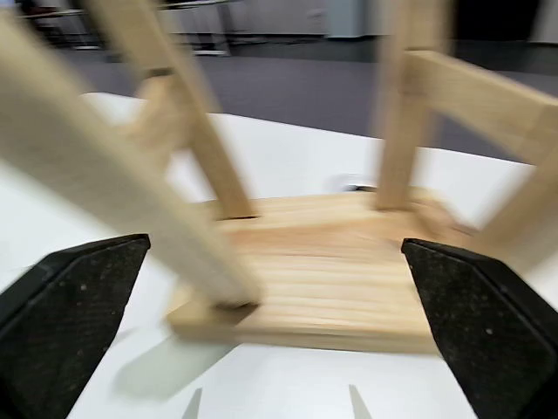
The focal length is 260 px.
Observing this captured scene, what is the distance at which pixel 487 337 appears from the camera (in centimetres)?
6.1

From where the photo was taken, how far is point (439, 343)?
78 millimetres

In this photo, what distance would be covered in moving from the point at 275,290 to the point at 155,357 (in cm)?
9.4

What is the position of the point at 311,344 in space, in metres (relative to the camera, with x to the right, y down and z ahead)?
(0.023, 0.080, 0.177)

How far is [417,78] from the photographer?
178mm

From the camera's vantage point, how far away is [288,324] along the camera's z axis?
177 millimetres

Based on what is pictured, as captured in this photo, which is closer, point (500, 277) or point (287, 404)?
point (500, 277)

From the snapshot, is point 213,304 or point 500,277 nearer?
point 500,277

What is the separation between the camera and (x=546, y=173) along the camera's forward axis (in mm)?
109

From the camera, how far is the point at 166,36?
6.65 inches

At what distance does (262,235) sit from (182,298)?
0.286ft

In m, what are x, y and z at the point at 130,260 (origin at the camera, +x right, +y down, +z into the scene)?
(-0.048, 0.012, 0.087)

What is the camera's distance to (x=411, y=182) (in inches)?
9.39

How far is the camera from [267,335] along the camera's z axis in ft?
0.59

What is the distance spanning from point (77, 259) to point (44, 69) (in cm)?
5.6

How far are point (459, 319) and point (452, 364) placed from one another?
0.045 ft

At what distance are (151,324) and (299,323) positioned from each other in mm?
113

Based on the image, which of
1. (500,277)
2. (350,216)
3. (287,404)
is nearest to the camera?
(500,277)

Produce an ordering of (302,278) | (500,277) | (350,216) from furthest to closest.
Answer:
(350,216) → (302,278) → (500,277)

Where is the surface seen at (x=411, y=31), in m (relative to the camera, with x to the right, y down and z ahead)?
(0.088, -0.126, 0.173)

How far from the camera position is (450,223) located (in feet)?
0.78

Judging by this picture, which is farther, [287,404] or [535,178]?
[287,404]

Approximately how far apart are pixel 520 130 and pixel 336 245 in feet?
0.45
